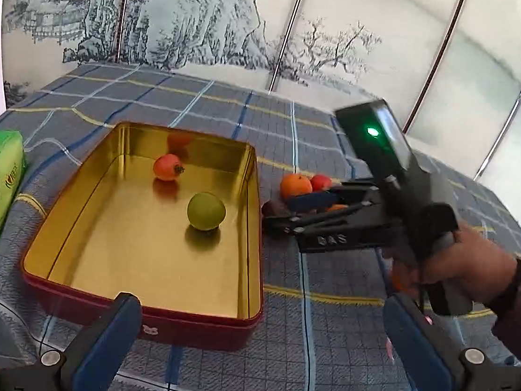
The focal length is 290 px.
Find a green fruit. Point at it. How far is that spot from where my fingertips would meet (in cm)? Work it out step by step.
Where the fingertips would meet: at (262, 287), depth ~ 13.1 cm
Green fruit: at (206, 211), depth ~ 27.0 cm
Ahead = object depth - fingertip depth = 27.0 - 13.1 = 13.9 cm
Right of the fingertips ~ -5.3 cm
Down from the fingertips ~ -3.6 cm
Distance = sqrt(ahead**2 + right**2 + down**2) = sqrt(13.9**2 + (-5.3)**2 + (-3.6)**2) = 15.3 cm
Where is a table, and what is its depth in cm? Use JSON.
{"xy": [311, 362], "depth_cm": 20.9}
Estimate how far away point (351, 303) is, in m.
0.266
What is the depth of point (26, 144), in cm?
30.3
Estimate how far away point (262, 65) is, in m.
0.798
